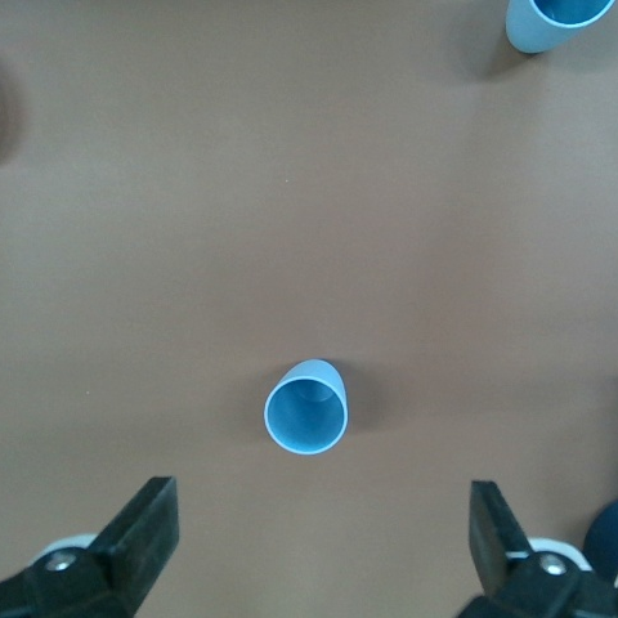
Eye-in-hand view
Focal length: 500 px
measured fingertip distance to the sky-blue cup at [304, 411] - 39 cm
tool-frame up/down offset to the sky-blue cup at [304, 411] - down 9 cm
